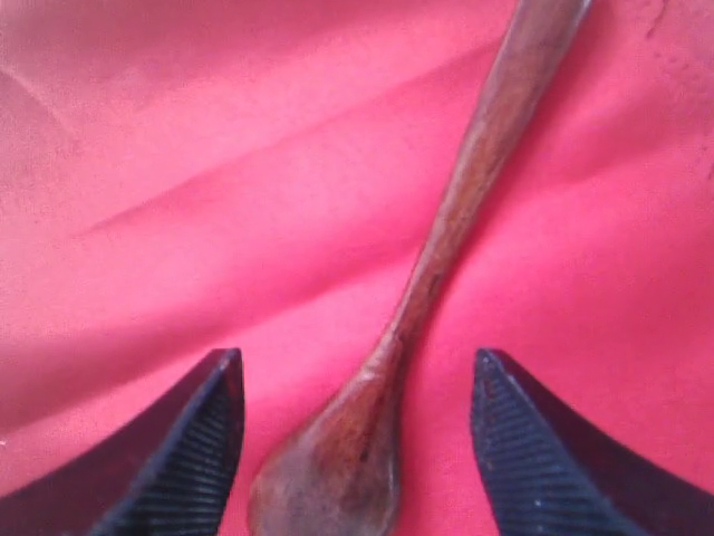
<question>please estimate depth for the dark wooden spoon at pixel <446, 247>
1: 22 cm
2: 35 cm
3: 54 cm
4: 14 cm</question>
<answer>4: 14 cm</answer>
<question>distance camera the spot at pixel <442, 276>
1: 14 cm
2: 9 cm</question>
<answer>1: 14 cm</answer>
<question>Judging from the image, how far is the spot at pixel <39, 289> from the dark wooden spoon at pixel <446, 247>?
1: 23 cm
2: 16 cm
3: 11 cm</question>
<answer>3: 11 cm</answer>
